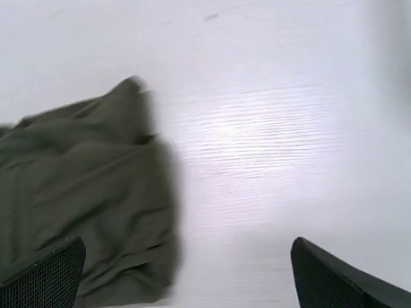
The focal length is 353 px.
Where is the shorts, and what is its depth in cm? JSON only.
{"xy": [75, 215], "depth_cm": 37.2}
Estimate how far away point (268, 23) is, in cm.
38.6
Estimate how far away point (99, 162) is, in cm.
37.1
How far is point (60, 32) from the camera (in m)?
0.448
